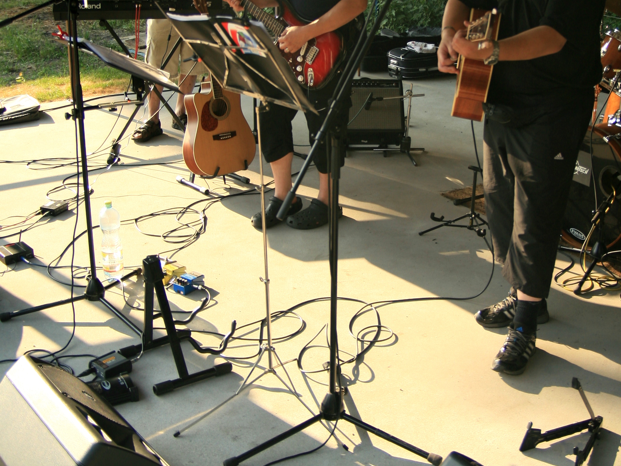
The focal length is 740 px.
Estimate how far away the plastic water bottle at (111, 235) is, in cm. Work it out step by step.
Edges: (108, 201), (114, 278)
Real size ≈ 40.5 cm
Size in pixels = √((114 − 108)² + (278 − 201)²) = 77 px
Depth = focal length × real size ÷ size in pixels = 740 × 40.5 ÷ 77 = 389.2 cm
